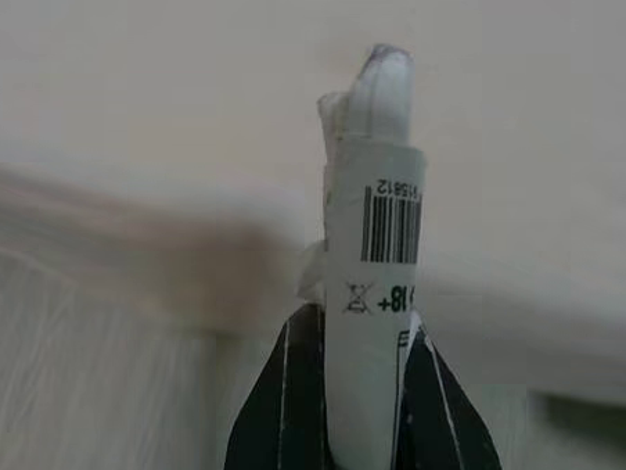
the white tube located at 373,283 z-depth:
7 cm.
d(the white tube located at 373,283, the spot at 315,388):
2 cm.
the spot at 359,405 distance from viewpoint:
7 cm.
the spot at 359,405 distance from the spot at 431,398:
1 cm.
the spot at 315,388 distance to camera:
8 cm.
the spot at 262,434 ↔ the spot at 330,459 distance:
1 cm.
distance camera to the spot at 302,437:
7 cm.
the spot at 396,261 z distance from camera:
7 cm.
